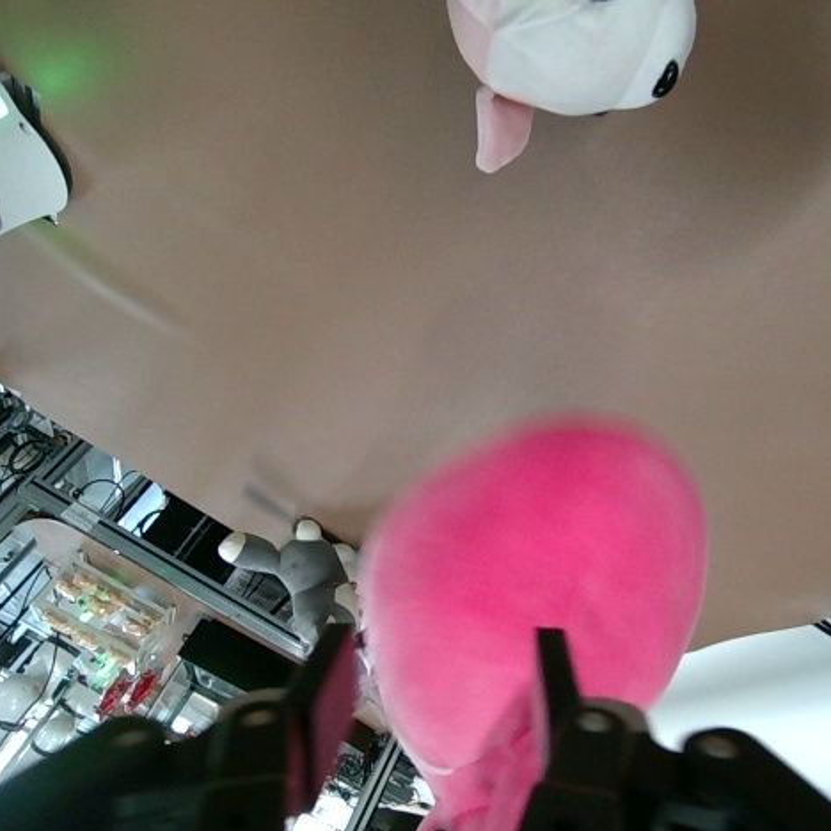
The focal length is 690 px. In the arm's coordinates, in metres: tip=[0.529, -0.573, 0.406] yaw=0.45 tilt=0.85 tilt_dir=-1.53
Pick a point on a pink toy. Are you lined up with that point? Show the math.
Pink toy: pixel (569, 524)
Spot straight below the gripper: (737, 69)
Offset right in the image ≈ 0.016 m, ignoring height (the point only appears left of the landing spot because of the viewpoint)
Offset up in the image ≈ 0.017 m, ignoring height (the point only appears below the landing spot because of the viewpoint)
Image right, in the arm's axes = (cos(yaw), sin(yaw)) = (cos(0.45), sin(0.45)) = (0.900, 0.435)
Image up, in the arm's axes = (-sin(yaw), cos(yaw)) = (-0.435, 0.900)
Move = offset right × image right + offset up × image up = 0.016 × (0.900, 0.435) + 0.017 × (-0.435, 0.900) = (0.007, 0.022) m
New position = tip + move = (0.529, -0.573) + (0.007, 0.022) = (0.536, -0.551) m
Distance to move = √(0.007² + 0.022²) = 0.023 m
Lined up (within 0.02 m)? 0.023 ≥ 0.02, so no
